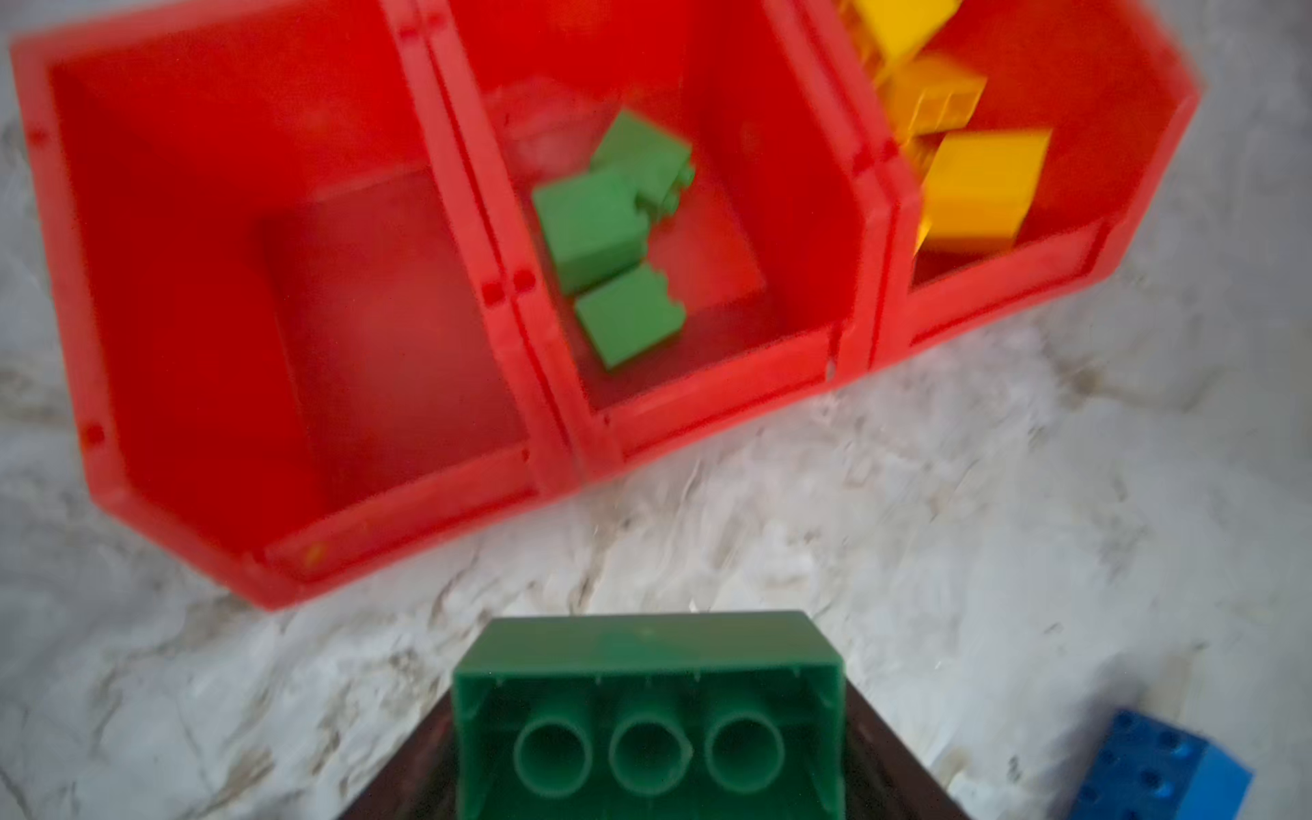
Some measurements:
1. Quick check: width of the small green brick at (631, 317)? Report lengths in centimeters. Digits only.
3.8
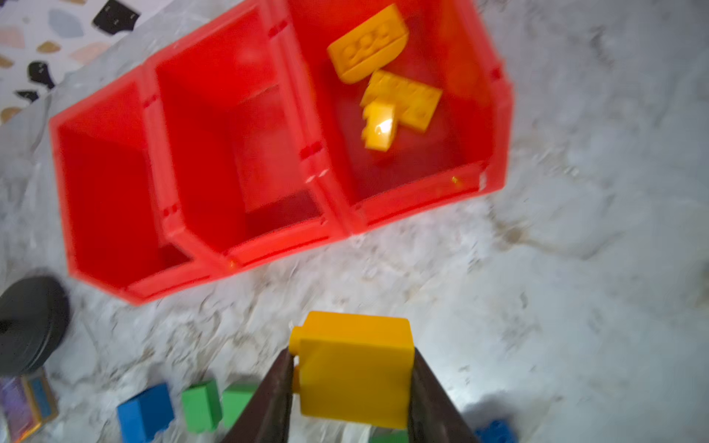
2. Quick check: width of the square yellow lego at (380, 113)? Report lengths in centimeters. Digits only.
2.3
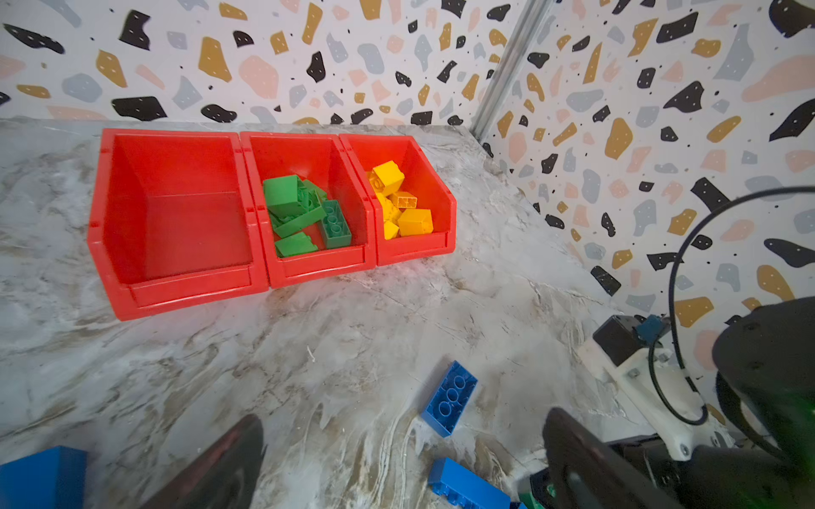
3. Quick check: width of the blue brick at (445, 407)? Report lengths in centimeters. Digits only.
3.2
